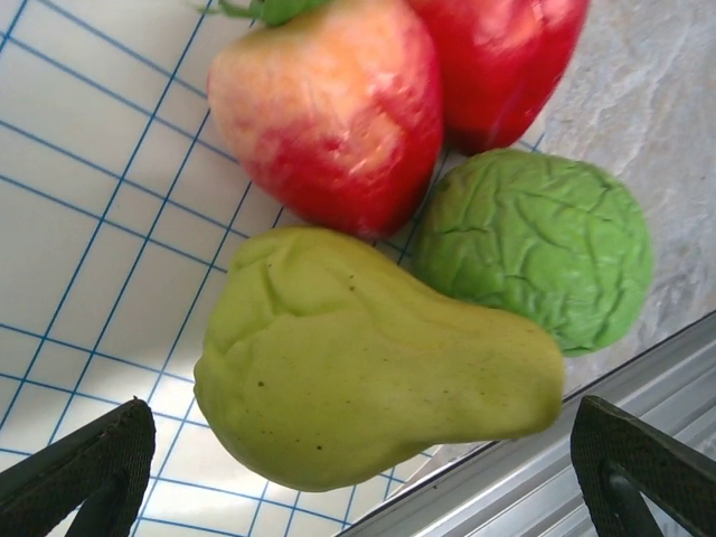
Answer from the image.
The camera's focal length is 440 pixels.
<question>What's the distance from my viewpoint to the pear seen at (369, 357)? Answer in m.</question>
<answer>0.083 m</answer>
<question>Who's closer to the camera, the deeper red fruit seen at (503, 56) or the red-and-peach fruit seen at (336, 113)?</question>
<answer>the red-and-peach fruit</answer>
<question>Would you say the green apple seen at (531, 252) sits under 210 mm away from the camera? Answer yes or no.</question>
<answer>yes</answer>
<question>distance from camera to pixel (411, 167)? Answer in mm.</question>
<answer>117 mm</answer>
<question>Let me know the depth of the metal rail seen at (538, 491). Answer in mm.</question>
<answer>223 mm</answer>
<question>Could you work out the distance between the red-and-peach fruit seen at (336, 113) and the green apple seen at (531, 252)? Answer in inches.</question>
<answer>2.3 in</answer>
